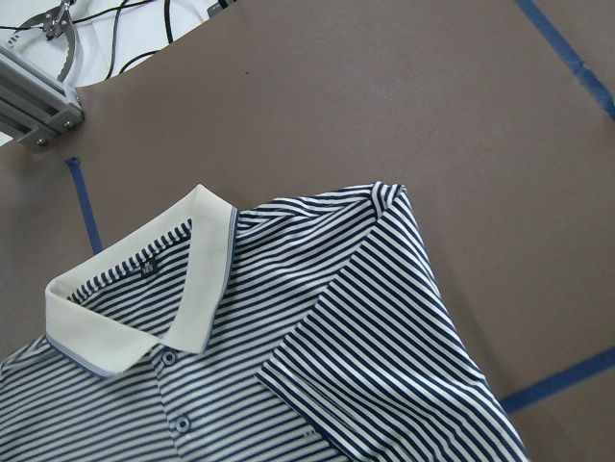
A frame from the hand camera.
Any idea how wide the collar located at (94, 341) is (centimetres)? Round it. -> approx. 16 centimeters
